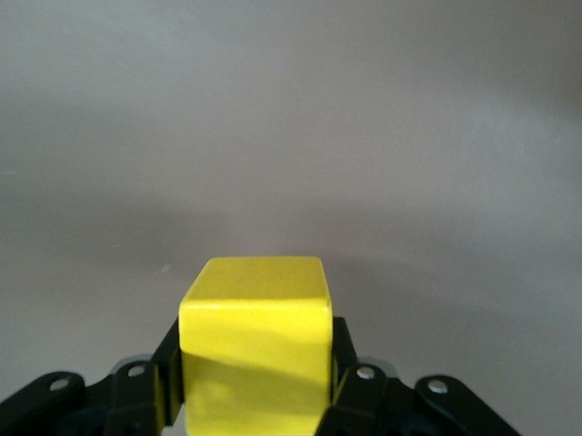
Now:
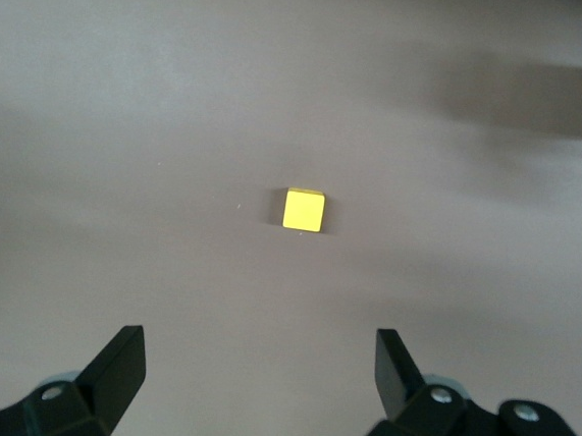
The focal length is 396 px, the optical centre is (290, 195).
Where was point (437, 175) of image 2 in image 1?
[569, 244]
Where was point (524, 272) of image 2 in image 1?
out of view
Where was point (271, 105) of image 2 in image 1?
[242, 69]
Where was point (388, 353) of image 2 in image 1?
on the gripper
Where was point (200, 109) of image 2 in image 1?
[92, 65]
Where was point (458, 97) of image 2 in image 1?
out of view
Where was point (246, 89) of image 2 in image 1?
[190, 29]
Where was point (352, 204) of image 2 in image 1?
[389, 284]
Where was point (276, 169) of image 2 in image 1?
[243, 203]
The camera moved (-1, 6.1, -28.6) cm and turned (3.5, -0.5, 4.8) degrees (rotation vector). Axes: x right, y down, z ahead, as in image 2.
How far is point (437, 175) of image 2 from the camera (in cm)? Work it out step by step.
Same point in image 1: (569, 244)
Lens distortion: small
With the camera's turn undone = (569, 244) rotated by (-3.5, 0.5, -4.8) degrees = (581, 245)
Shift in x = 581 - 437 = 144 px
Pixels from centre = 581 - 290 = 291 px
Depth = (focal length * move right - pixels from centre * move ahead) / shift = (396 * (-1) - 291 * (-28.6)) / 144 = (-396 - (-8322.6)) / 144 = 7926.6 / 144 = 55.0 cm
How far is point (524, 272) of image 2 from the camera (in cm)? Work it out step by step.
Same point in image 1: out of view, so can't triangulate
Depth: about 56.5 cm
